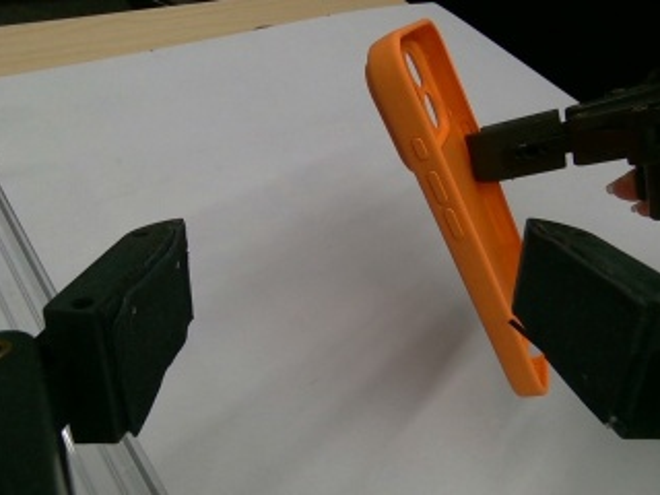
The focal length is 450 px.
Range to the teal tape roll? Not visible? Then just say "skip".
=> skip
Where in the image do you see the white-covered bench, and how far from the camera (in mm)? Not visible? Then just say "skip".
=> [283, 207], 301mm
